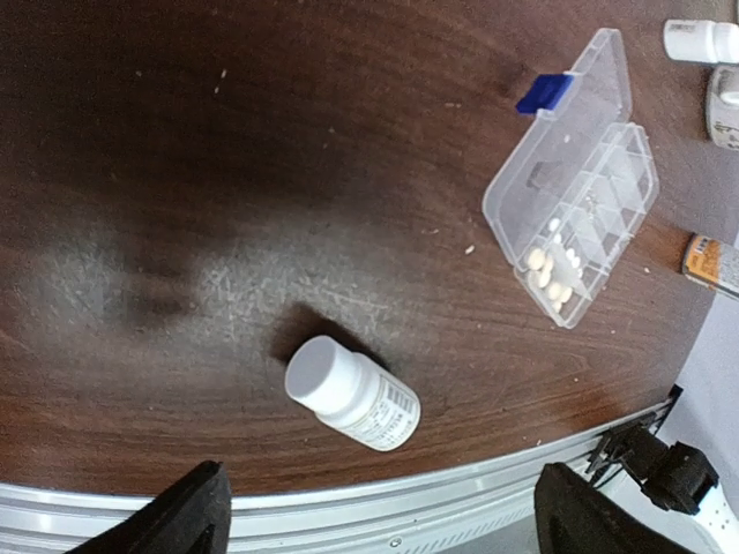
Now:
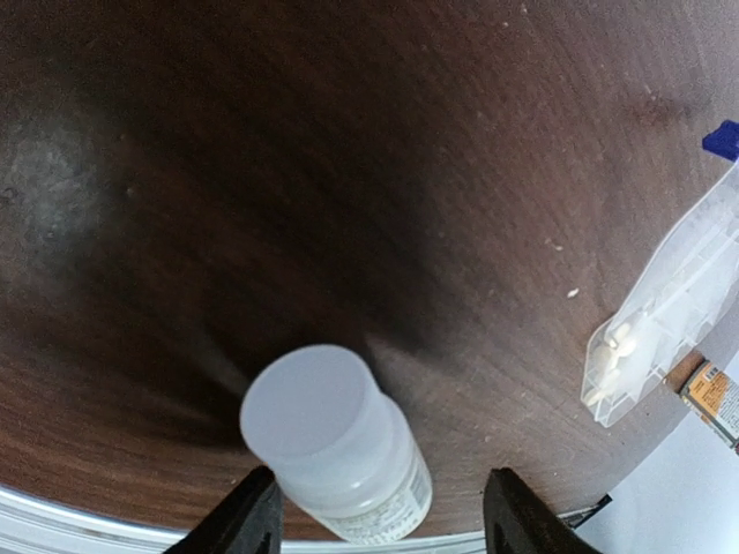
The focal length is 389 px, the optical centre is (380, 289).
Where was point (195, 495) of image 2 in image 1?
[287, 457]
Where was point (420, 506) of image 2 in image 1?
[407, 410]
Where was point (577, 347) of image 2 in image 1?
[506, 280]
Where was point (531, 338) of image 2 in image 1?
[455, 289]
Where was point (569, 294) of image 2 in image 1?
[467, 251]
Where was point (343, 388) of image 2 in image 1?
[326, 355]
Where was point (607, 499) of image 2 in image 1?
[677, 389]
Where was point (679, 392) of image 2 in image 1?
[681, 272]
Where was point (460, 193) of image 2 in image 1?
[348, 236]
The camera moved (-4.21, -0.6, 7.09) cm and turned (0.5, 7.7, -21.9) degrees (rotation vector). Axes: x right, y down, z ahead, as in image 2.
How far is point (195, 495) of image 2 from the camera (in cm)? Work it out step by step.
Match in image 1: (287, 457)
Lens distortion: too large to triangulate
Depth ≈ 10.3 cm
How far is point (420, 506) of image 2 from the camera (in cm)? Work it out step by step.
Match in image 1: (407, 410)
Lens distortion: too large to triangulate
Depth ≈ 9.3 cm
